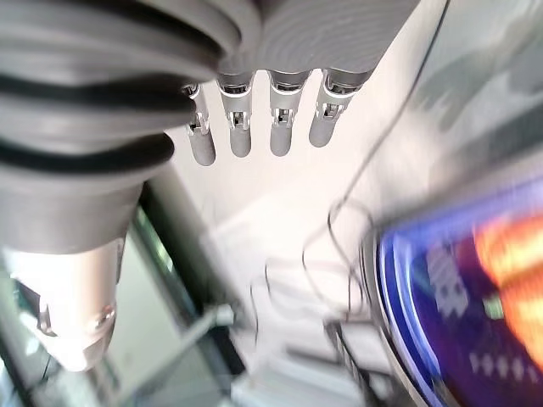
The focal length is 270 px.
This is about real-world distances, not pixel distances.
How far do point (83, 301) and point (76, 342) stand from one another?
1.3cm

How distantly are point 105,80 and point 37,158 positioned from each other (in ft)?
0.065

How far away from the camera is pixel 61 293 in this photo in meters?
0.070

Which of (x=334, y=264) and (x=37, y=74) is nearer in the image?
(x=37, y=74)

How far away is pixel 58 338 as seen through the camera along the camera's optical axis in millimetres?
71

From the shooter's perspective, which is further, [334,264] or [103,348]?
[334,264]

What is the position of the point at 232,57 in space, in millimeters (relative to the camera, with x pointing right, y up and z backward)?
(-7, 43, -75)

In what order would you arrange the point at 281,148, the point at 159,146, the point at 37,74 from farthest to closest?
the point at 281,148 → the point at 159,146 → the point at 37,74

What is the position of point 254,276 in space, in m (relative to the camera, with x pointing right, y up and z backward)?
(-0.009, -0.244, -1.060)

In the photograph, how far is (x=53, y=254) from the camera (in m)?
0.069

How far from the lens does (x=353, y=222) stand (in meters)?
0.625

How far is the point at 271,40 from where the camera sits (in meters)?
0.075

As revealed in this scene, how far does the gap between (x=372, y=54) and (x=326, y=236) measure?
0.640 metres

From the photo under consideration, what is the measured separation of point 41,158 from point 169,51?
0.101ft

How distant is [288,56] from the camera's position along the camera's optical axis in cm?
8.4

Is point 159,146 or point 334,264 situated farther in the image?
point 334,264

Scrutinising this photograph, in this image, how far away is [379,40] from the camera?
8.3 cm

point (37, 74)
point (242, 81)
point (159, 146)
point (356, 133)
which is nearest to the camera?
point (37, 74)

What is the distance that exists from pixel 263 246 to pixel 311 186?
33.2 centimetres

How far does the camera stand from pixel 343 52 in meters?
0.087

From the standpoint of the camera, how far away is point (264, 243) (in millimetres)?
929

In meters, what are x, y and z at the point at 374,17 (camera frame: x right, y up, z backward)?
(0.032, 0.054, -0.075)
